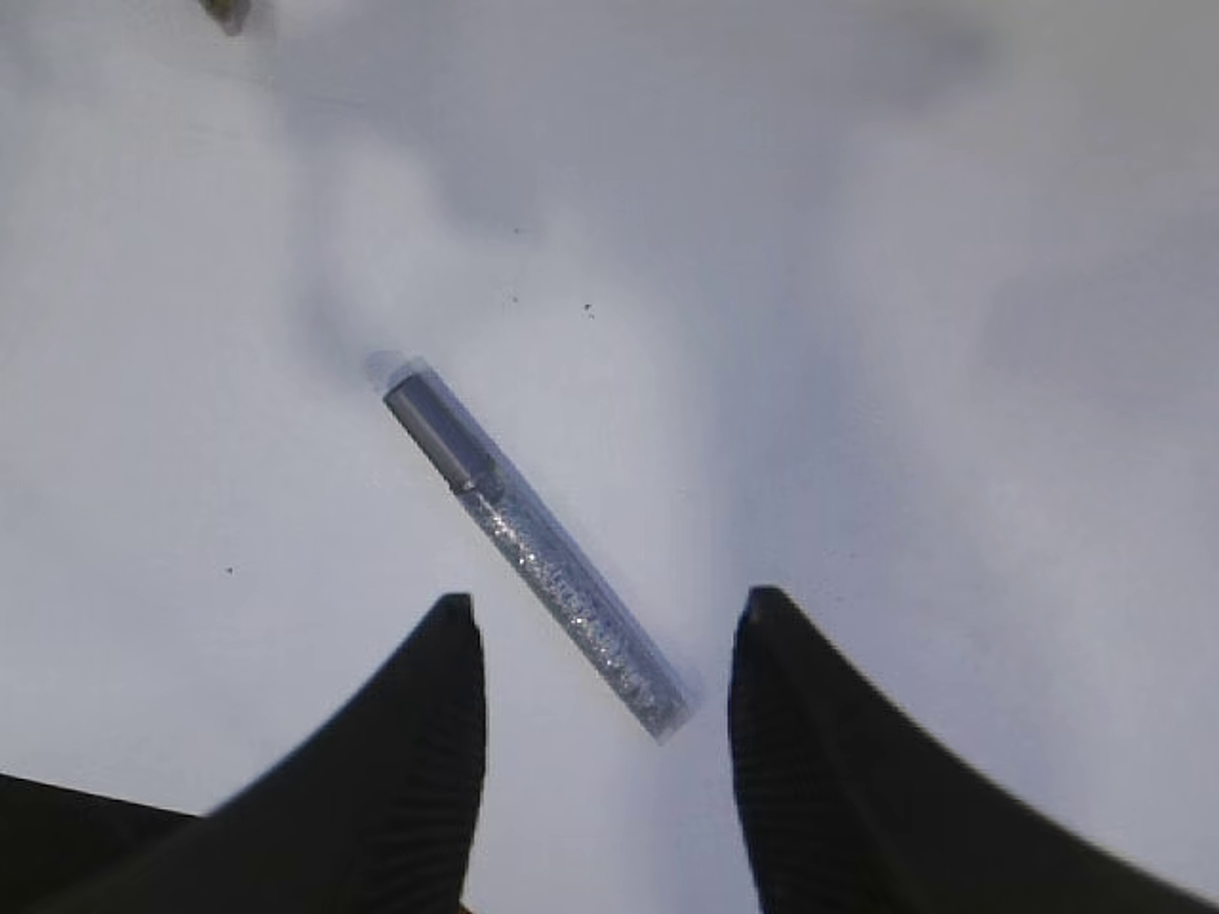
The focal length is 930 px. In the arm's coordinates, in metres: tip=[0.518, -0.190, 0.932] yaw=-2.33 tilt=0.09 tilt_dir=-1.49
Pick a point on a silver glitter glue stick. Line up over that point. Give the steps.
Silver glitter glue stick: pixel (484, 480)
Spot straight below the gripper: (565, 335)
Gap right in the image ≈ -0.022 m
Gap up in the image ≈ -0.035 m
Image right, in the arm's axes = (cos(yaw), sin(yaw)) = (cos(-2.33), sin(-2.33)) = (-0.688, -0.725)
Image up, in the arm's axes = (-sin(yaw), cos(yaw)) = (0.725, -0.688)
Move = gap right * image right + gap up * image up = -0.022 * (-0.688, -0.725) + (-0.035) * (0.725, -0.688) = (-0.010, 0.040) m
New position = tip + move = (0.518, -0.190) + (-0.010, 0.040) = (0.508, -0.150) m
Distance to move = sqrt((-0.010)^2 + 0.040^2) = 0.041 m
Lined up before moving (within 0.02 m)? 0.041 >= 0.02, so no
